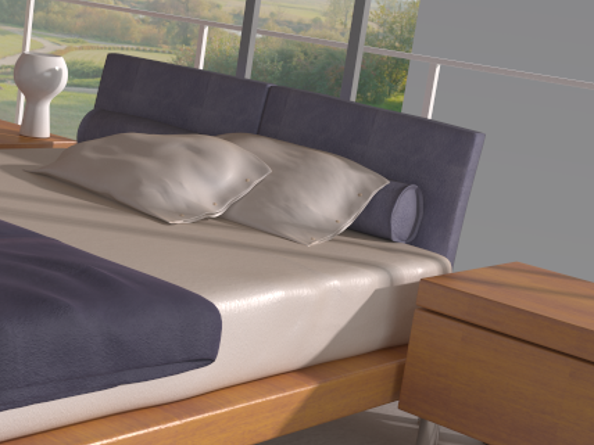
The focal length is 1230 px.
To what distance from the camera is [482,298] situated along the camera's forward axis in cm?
336

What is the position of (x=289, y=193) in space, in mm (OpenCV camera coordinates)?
(-26, -90, 3847)

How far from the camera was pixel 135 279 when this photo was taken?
2878mm

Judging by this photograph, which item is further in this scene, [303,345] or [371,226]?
[371,226]

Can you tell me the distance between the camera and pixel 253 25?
4.95 metres

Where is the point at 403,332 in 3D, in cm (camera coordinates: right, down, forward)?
(31, 32, 366)

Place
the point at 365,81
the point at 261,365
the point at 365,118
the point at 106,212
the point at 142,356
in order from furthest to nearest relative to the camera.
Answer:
the point at 365,81
the point at 365,118
the point at 106,212
the point at 261,365
the point at 142,356

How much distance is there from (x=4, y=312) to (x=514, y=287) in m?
1.62

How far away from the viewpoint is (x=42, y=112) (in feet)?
16.4

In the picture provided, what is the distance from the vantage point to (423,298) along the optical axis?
3472 mm

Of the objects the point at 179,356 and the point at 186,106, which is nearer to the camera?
the point at 179,356

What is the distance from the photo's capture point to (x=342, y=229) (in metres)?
3.80

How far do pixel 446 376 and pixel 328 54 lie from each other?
2137cm

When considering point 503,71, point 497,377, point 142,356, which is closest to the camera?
point 142,356

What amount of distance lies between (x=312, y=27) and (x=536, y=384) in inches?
845

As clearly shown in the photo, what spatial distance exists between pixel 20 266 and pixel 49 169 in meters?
1.37

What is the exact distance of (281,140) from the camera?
4189mm

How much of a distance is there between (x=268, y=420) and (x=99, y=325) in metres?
0.69

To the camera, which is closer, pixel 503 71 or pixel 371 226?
pixel 371 226

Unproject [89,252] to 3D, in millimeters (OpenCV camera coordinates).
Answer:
(-535, 79, 3145)

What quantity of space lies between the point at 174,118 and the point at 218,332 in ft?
6.16

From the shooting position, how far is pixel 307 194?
385 centimetres

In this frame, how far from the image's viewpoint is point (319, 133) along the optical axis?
13.9ft
